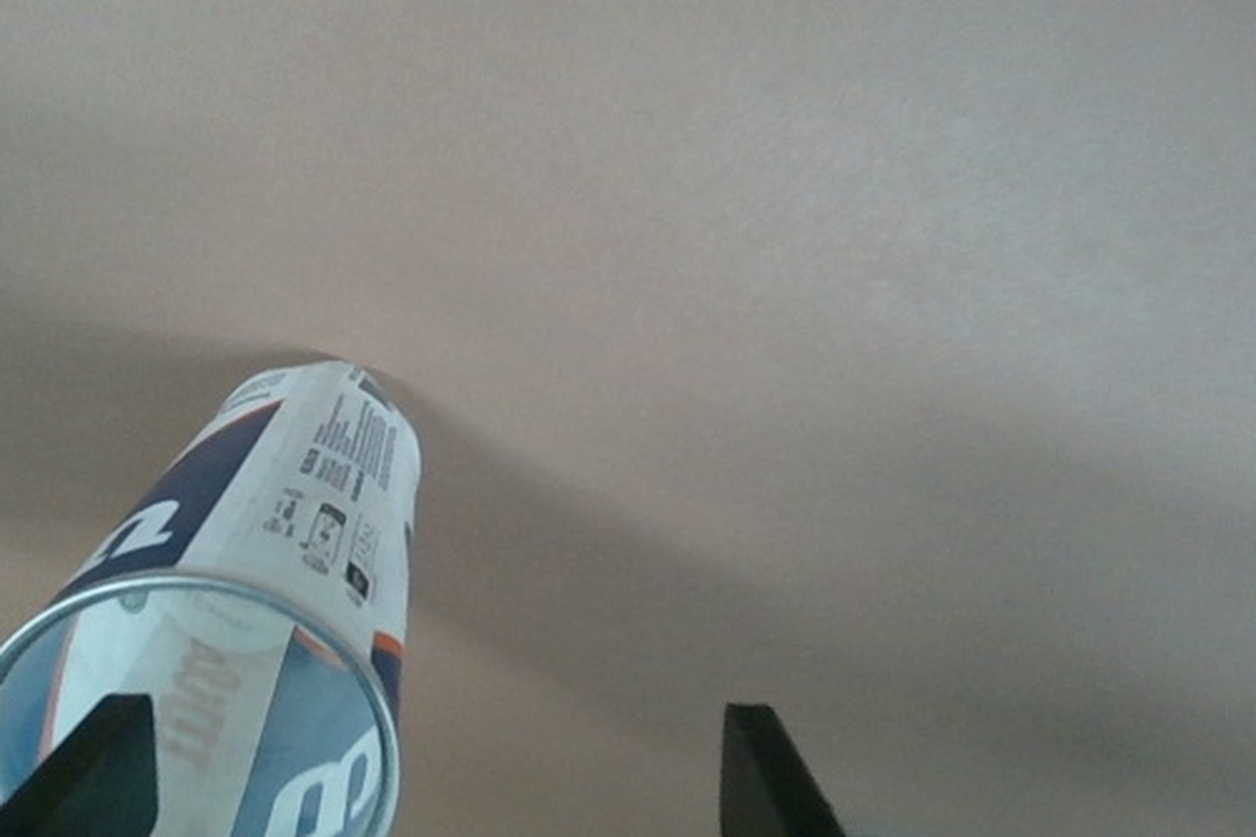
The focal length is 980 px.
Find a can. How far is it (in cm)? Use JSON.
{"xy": [246, 595], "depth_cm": 18.7}
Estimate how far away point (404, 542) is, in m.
0.261
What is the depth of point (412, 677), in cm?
39.7
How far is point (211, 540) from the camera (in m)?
0.203
